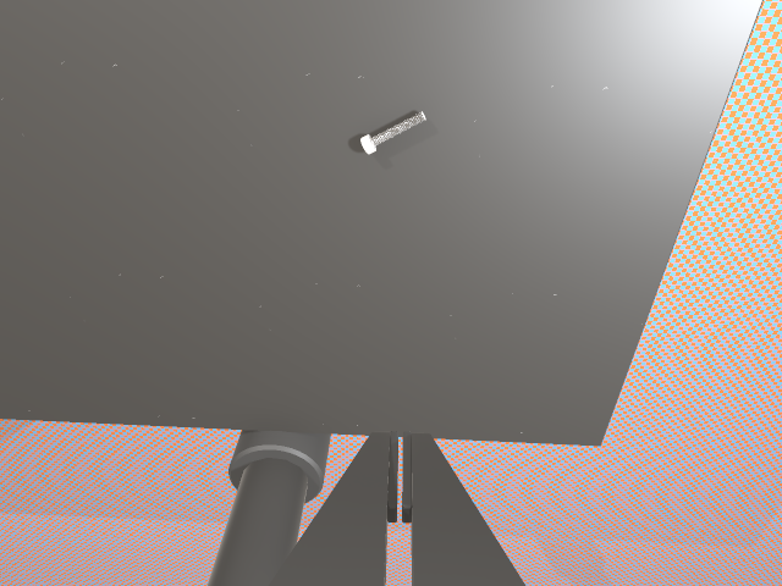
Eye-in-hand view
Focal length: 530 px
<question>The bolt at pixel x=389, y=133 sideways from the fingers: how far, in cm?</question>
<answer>1.0 cm left.</answer>
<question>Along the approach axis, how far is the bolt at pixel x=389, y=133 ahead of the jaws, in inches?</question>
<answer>About 9.9 in.</answer>
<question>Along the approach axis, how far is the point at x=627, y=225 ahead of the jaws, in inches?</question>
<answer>About 10.2 in.</answer>
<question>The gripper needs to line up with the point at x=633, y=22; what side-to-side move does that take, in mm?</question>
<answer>131 mm right.</answer>
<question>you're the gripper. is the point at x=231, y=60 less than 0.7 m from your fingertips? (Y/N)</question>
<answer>Y.</answer>
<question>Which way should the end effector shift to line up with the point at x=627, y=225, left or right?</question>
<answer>Right.</answer>
